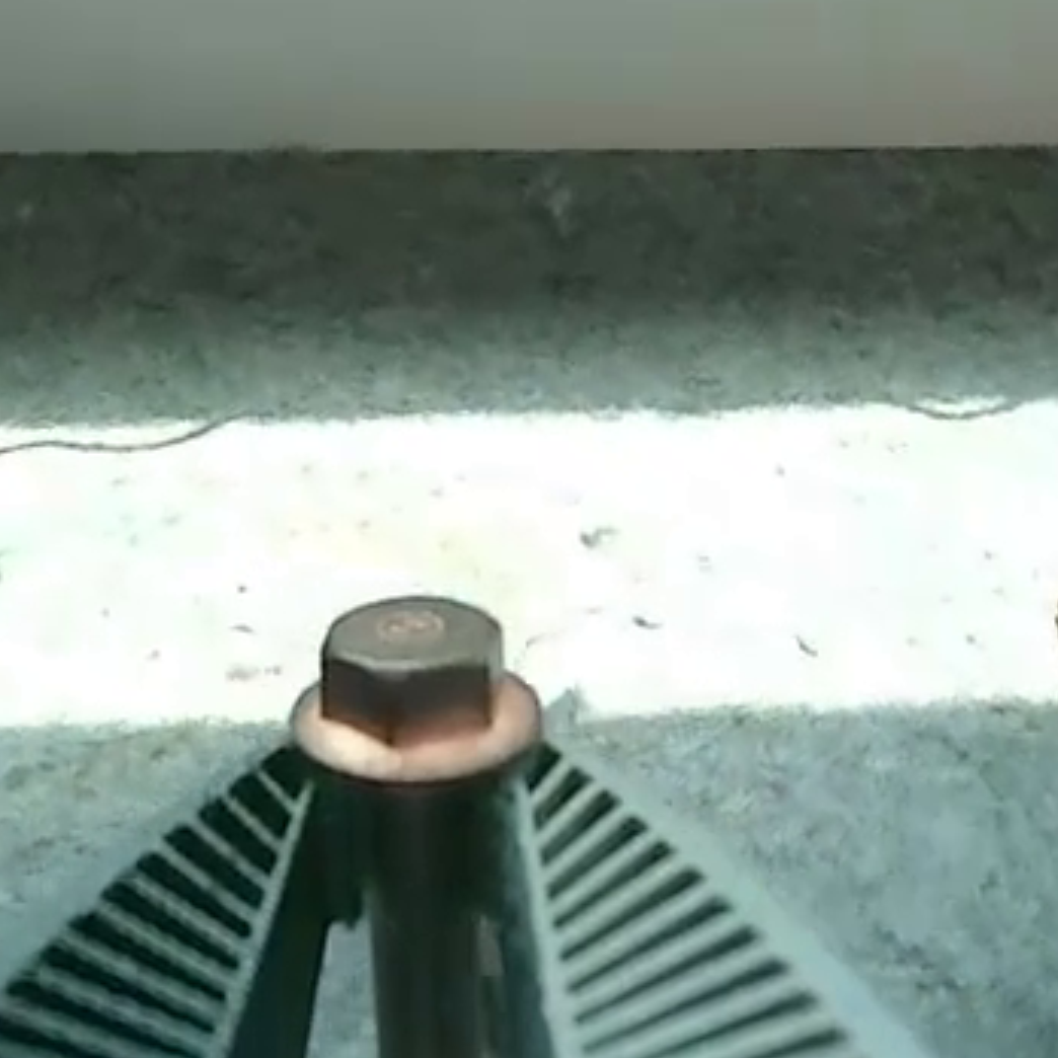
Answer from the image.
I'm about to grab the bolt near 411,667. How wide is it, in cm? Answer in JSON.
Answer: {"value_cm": 1.5}
